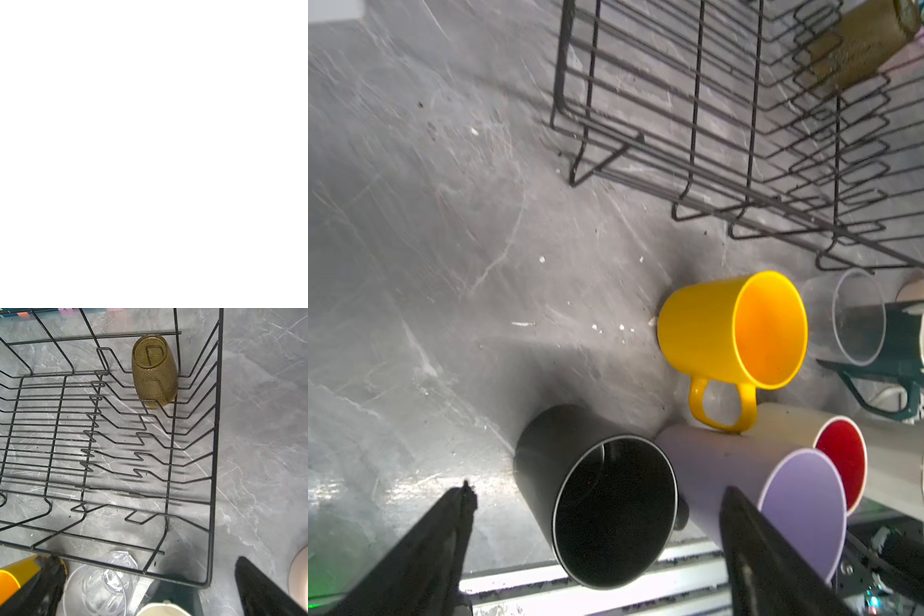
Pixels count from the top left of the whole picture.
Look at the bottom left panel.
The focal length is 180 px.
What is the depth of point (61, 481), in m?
0.350
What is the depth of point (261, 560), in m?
0.265
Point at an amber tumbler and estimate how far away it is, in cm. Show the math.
Location: (154, 372)
Edges: (132, 375), (175, 366)
Size in the image = √((175 - 132)² + (375 - 366)²) = 44 px
Physical size ≈ 6.2 cm
Distance from the camera = focal length · physical size / size in the image = 180 · 6.2 / 44 = 25.4 cm
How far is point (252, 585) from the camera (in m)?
0.076
